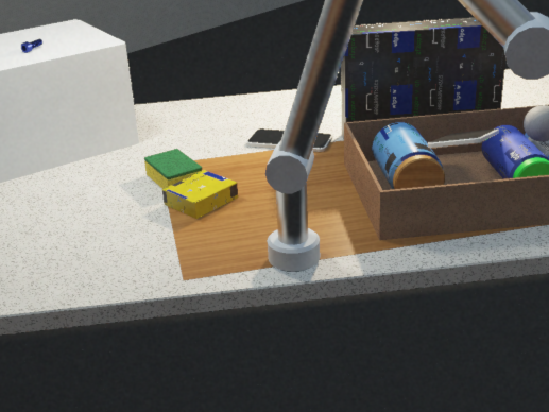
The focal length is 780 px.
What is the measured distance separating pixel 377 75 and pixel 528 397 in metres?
0.832

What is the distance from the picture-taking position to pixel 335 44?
884mm

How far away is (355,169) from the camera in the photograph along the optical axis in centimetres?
122.0

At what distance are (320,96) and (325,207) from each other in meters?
0.296

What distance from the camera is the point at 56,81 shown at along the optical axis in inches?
51.57

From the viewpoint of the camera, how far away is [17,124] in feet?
4.261

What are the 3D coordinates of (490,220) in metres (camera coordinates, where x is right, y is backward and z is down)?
(0.300, -1.092, 0.020)

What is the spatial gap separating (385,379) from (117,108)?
0.874 metres

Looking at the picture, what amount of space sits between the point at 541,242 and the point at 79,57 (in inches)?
31.39

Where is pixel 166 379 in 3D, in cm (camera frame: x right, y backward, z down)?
(-25.3, -181.2, 40.6)

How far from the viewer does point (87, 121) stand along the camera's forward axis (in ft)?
4.490

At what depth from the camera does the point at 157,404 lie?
1.739 meters

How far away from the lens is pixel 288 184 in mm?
968

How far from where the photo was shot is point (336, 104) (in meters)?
1.574

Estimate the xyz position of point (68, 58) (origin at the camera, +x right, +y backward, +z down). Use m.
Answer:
(-0.349, -1.307, -0.249)

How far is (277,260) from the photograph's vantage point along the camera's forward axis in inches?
40.21

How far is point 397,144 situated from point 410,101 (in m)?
0.201
